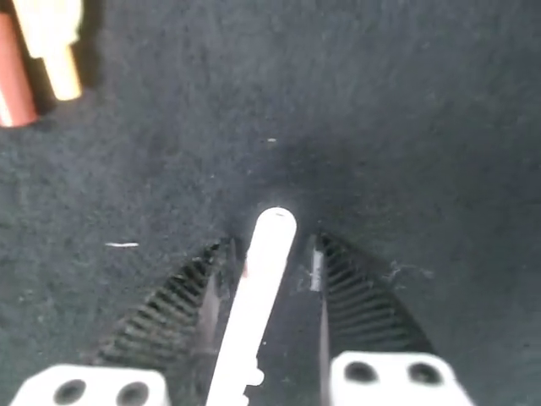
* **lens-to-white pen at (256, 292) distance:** 12.9 cm
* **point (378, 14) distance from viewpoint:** 9.1 cm
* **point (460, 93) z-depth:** 9.8 cm
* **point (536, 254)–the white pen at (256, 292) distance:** 8.9 cm
